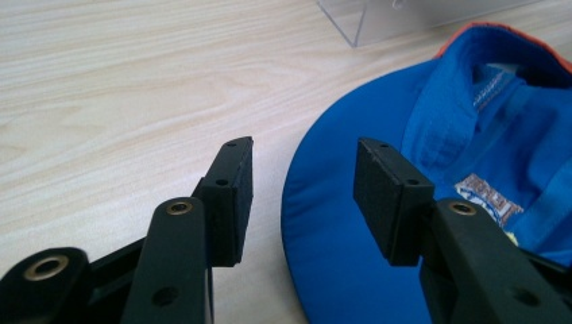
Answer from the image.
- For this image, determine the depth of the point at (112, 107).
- Approximately 181mm.
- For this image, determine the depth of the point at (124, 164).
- Approximately 162mm.
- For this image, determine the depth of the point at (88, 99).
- Approximately 183mm.
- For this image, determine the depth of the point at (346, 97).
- Approximately 134mm.
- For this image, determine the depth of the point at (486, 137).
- Approximately 166mm.
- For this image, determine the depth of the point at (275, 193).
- Approximately 157mm.
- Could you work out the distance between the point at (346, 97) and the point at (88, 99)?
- Approximately 160mm.
